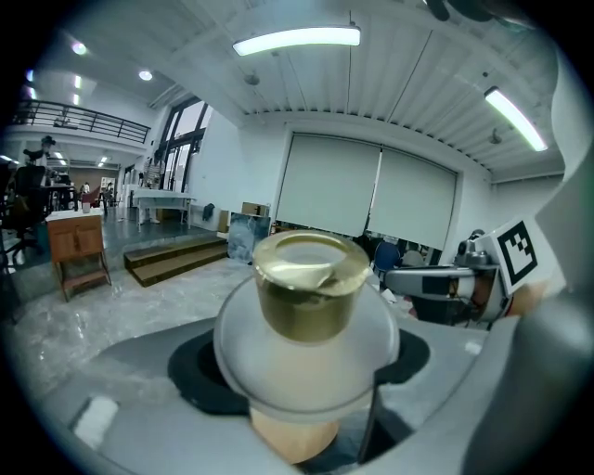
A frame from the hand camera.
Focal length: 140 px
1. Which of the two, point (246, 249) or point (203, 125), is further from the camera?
point (203, 125)
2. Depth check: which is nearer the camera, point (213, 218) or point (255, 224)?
point (255, 224)
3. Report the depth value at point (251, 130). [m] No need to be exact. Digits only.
2.2
